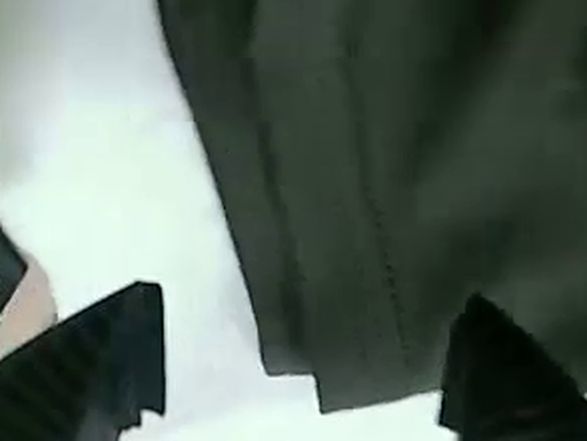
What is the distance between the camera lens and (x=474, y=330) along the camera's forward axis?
0.124 meters

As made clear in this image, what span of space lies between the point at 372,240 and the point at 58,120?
68 millimetres

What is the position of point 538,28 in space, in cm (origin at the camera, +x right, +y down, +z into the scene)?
(4.1, -3.3, 15.7)

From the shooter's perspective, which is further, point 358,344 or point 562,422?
point 358,344

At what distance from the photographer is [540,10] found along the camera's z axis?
6.10 inches

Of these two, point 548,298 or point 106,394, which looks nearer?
point 106,394

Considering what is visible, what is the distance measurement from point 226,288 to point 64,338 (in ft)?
0.260

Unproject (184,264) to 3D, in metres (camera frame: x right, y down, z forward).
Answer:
(-0.023, 0.009, 0.193)

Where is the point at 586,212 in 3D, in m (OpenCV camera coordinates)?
(0.054, -0.002, 0.174)

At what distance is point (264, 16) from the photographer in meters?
0.157

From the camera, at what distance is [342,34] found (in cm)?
15.9

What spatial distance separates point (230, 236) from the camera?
187 mm

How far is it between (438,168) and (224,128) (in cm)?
4.1

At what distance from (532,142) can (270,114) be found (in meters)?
0.048

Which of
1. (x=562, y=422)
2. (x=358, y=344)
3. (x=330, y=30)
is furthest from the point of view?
(x=358, y=344)

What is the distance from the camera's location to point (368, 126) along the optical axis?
0.169 meters

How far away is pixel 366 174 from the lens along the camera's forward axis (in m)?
0.174

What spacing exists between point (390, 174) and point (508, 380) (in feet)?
0.221

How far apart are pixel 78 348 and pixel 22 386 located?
11 millimetres

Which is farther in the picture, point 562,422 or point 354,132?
point 354,132

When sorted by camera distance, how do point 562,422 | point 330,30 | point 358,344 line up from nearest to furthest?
point 562,422 → point 330,30 → point 358,344

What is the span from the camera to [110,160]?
0.182 metres

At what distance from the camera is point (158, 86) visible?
173 mm
